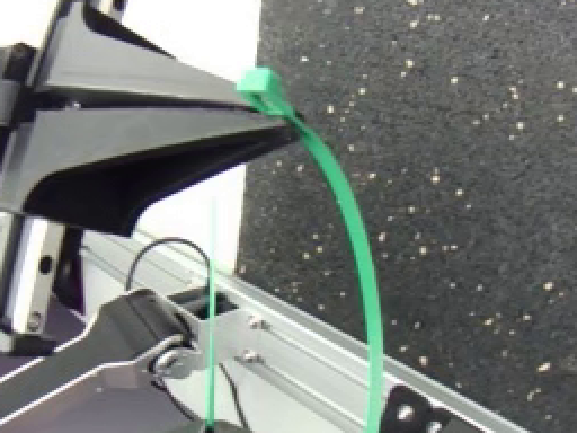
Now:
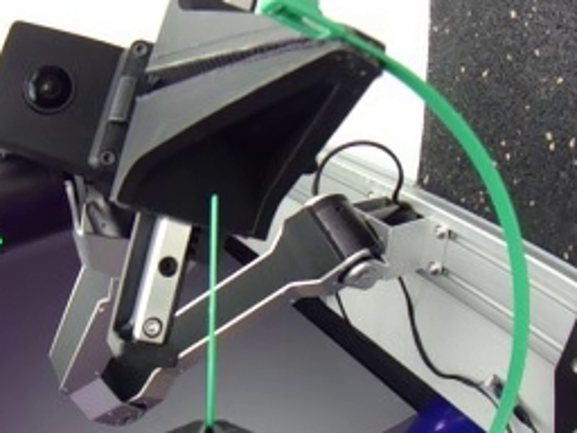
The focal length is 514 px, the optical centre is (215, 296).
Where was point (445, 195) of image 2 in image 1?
[260, 285]
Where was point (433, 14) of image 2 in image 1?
hidden
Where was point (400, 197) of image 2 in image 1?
[213, 289]
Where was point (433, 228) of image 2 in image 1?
[246, 319]
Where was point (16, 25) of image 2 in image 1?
moved
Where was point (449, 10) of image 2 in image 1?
hidden
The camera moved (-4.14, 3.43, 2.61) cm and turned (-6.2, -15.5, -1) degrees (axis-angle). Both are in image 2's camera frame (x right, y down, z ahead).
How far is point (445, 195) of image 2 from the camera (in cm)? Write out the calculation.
Match in image 1: (260, 285)
Lens distortion: too large to triangulate
Depth by eye ≈ 46.7 cm
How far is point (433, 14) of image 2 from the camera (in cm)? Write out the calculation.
Match in image 1: hidden, so can't triangulate
Depth by eye ≈ 39.5 cm
